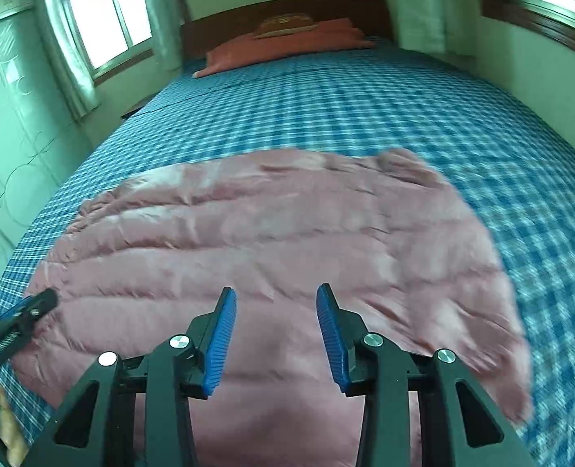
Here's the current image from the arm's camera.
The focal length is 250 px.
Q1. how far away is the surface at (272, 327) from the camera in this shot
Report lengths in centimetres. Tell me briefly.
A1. It's roughly 17.6 centimeters from the lens.

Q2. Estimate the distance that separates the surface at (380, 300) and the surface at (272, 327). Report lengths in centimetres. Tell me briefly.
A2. approx 8.3 centimeters

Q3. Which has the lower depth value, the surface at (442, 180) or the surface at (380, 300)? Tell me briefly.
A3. I'd say the surface at (380, 300).

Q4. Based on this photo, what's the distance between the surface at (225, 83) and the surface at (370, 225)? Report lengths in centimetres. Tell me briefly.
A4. I get 89.6 centimeters.

